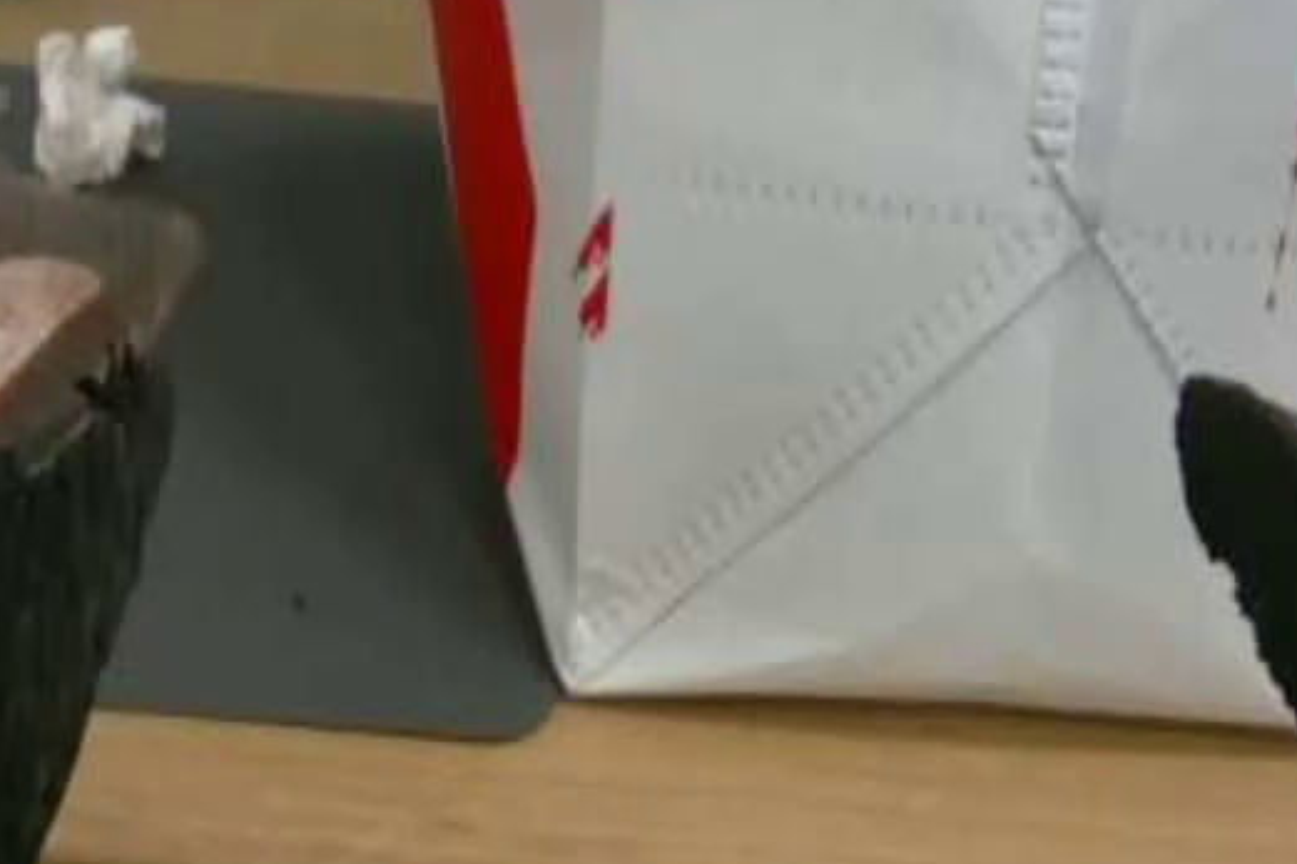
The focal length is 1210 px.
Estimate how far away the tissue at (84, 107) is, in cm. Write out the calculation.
Physical size: about 5.3 cm
Edges: (36, 107), (160, 107)
Size in the image = 160 - 36 = 124 px
Depth = focal length * physical size / size in the image = 1210 * 5.3 / 124 = 51.7 cm
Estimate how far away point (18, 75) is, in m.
0.615
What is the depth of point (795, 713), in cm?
29.4
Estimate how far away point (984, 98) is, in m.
0.253
